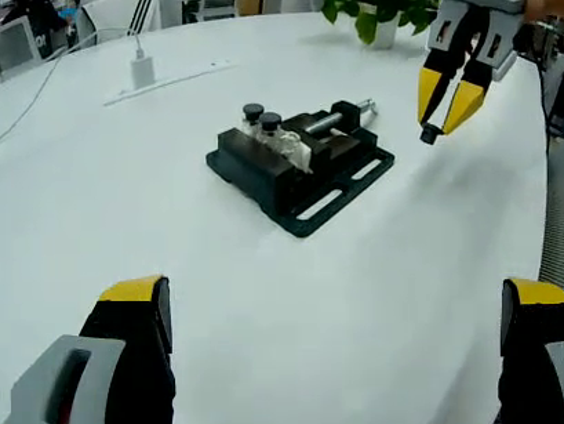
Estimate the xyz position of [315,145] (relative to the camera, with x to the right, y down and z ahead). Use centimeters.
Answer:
(2.7, -5.4, 23.4)

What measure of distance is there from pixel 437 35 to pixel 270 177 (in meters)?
0.190

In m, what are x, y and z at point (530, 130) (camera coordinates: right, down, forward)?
(0.451, -0.130, 0.376)

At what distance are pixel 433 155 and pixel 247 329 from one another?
279mm

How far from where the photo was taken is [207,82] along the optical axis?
1.477ft

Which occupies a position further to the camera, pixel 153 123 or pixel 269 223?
pixel 153 123

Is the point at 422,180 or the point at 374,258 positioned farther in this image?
the point at 422,180

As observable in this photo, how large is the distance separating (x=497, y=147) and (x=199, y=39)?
777 millimetres

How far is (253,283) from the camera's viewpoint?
0.193m

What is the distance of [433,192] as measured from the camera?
25.9cm

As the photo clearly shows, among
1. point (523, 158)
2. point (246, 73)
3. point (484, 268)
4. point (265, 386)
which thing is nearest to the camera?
point (265, 386)

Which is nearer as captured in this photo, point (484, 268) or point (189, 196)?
point (484, 268)

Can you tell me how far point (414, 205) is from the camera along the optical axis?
0.811 feet

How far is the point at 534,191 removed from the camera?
256 mm

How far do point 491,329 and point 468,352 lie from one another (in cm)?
2.8

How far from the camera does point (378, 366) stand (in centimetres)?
14.9

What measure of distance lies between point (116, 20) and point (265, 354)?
1154 millimetres

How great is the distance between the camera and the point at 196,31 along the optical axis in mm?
808

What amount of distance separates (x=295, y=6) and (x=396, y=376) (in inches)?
71.52

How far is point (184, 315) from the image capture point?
173 mm

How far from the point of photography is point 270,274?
198 mm

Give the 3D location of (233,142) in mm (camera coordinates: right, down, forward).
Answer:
(-41, -56, 235)

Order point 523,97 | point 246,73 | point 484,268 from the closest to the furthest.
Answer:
point 484,268 → point 246,73 → point 523,97
